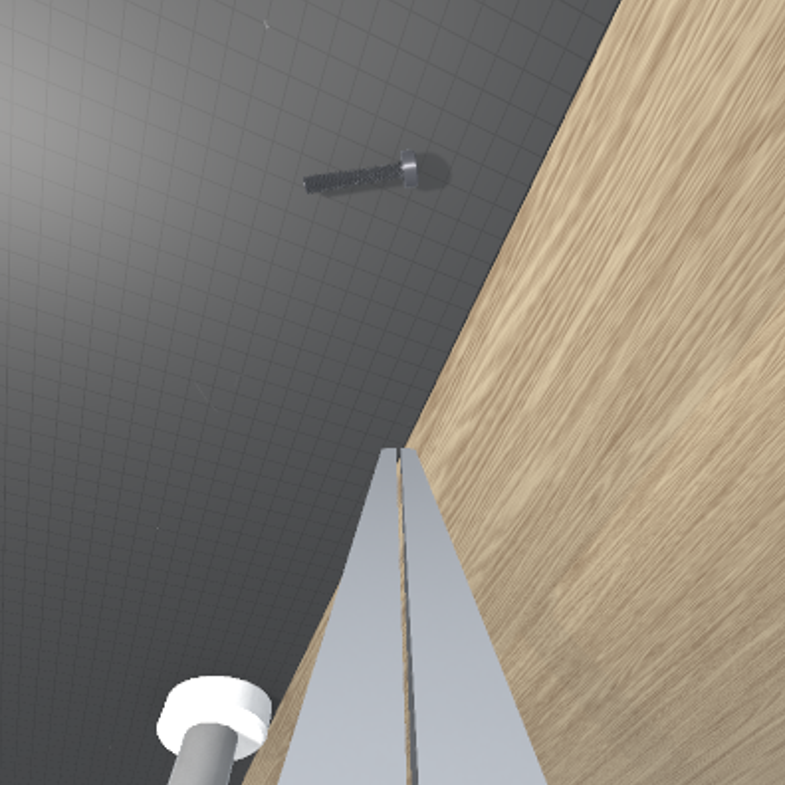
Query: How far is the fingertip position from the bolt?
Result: 134 millimetres
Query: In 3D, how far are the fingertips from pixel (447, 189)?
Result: 144 millimetres
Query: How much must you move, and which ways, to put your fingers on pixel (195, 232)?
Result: 95 millimetres to the left; 41 millimetres up; 124 millimetres forward
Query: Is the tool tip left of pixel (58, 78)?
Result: no
